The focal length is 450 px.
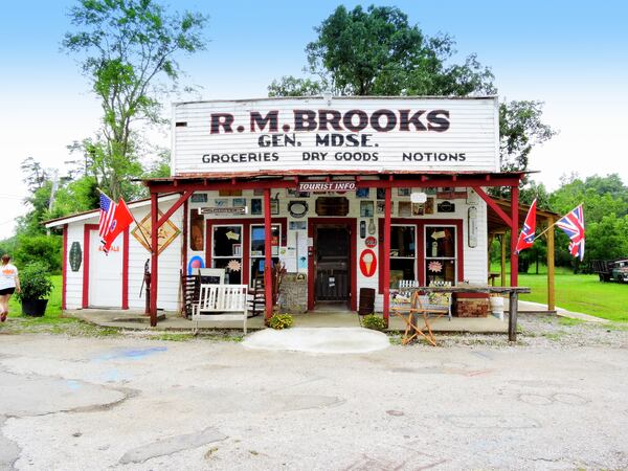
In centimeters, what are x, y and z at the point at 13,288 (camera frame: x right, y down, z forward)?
(-722, 127, 1081)

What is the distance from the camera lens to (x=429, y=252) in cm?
1160

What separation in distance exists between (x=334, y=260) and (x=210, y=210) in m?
3.44

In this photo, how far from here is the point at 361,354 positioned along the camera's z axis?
24.9 ft

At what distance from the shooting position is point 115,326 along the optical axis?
9852 millimetres

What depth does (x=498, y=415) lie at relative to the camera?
15.2 ft

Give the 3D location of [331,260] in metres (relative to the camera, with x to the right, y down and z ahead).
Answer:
(0.45, 0.64, 11.80)

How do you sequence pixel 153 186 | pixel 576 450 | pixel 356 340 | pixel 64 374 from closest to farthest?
pixel 576 450, pixel 64 374, pixel 356 340, pixel 153 186

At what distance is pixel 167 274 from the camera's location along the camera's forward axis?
39.2 ft

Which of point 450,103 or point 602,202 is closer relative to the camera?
point 450,103

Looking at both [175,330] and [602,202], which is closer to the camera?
[175,330]

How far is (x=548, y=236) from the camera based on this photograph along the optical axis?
41.0 ft

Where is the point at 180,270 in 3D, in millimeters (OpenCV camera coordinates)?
(-3433, 902, 11594)

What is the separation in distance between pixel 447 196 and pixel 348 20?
2009cm

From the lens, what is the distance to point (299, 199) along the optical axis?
11.6 metres

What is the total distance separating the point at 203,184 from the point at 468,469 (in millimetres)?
7831

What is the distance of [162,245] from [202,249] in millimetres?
1079

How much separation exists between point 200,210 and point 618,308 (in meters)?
14.2

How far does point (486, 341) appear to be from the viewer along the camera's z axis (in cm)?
862

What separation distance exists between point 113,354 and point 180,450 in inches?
175

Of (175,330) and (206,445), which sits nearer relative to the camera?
(206,445)

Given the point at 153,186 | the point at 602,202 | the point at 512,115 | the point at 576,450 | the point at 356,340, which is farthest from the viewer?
the point at 602,202

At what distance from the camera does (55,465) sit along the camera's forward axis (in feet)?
11.4
